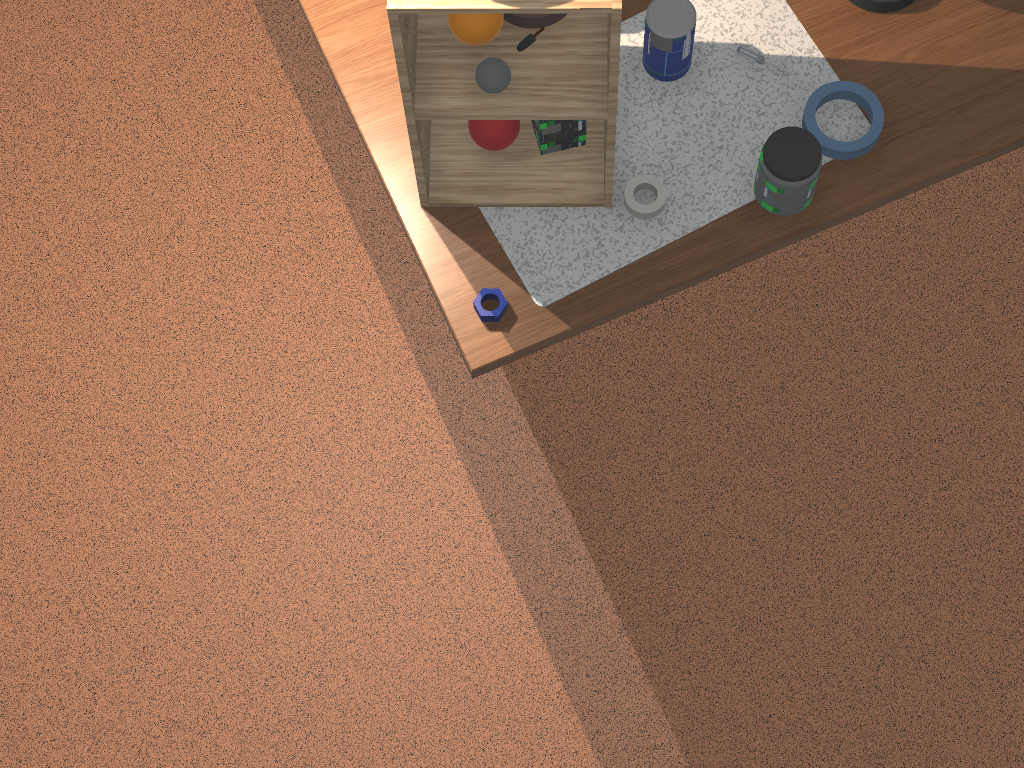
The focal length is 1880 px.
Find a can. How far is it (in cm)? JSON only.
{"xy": [669, 39], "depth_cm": 243.2}
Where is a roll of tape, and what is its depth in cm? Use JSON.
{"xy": [648, 185], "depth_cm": 247.5}
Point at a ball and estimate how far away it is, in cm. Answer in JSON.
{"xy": [493, 75], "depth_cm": 222.0}
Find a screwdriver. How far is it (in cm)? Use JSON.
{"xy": [756, 57], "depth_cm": 253.6}
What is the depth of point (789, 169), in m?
2.366
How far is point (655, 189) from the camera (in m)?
2.471
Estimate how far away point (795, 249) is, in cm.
343.0
